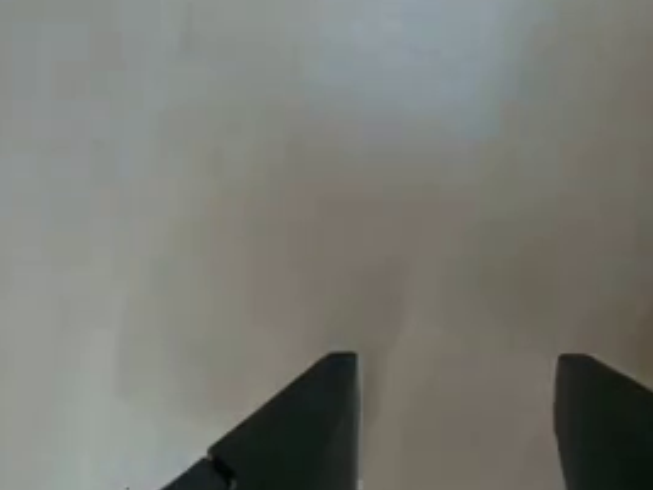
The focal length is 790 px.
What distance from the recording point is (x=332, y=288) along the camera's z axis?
123mm

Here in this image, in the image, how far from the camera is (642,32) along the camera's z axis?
0.102 m

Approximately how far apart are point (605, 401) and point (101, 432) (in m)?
0.091

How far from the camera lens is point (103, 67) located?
126 mm

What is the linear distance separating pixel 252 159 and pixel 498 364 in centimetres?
4.8

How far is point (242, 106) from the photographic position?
12.1cm

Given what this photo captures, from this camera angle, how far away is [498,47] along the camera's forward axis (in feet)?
0.355

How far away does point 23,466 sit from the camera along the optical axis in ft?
0.488

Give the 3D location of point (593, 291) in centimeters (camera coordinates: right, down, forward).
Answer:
(3.8, 0.7, 11.1)

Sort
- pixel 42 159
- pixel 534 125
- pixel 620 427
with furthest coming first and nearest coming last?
pixel 42 159 → pixel 534 125 → pixel 620 427

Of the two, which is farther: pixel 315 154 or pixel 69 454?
pixel 69 454

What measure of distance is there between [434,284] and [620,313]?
0.027 metres

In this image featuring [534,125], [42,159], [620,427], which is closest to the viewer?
[620,427]

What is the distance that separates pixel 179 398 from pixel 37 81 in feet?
0.183

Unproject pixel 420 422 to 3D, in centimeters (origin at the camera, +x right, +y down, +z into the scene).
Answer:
(1.5, 2.8, 12.3)

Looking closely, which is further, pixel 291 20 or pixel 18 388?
pixel 18 388

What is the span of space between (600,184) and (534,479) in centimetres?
4.7

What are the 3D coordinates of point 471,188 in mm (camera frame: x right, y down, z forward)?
(21, -8, 113)

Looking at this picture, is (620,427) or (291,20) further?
(291,20)

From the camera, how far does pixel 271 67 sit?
11.8 centimetres

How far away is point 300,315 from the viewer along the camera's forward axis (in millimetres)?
126

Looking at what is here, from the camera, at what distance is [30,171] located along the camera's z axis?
134mm

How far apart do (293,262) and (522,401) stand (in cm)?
4.1
